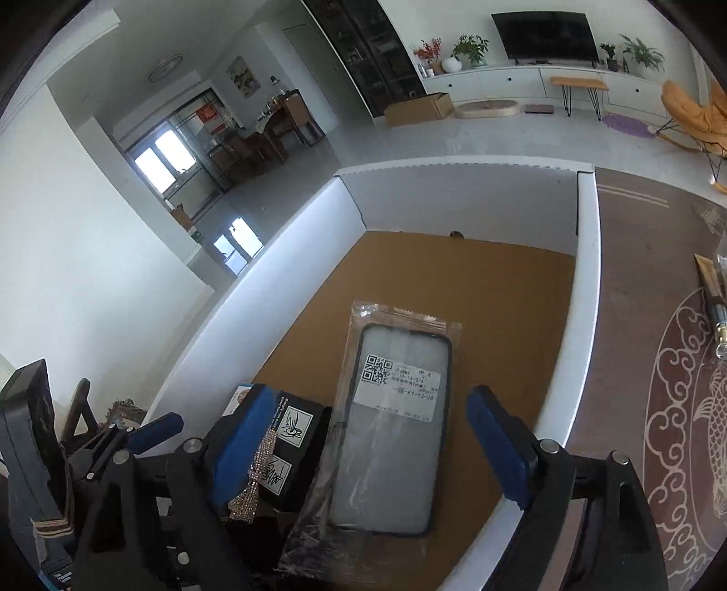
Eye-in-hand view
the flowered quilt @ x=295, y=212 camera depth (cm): No flowered quilt visible.
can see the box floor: 1.
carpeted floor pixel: Carpeted floor not visible.
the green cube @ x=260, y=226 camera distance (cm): Can't see any green cube.
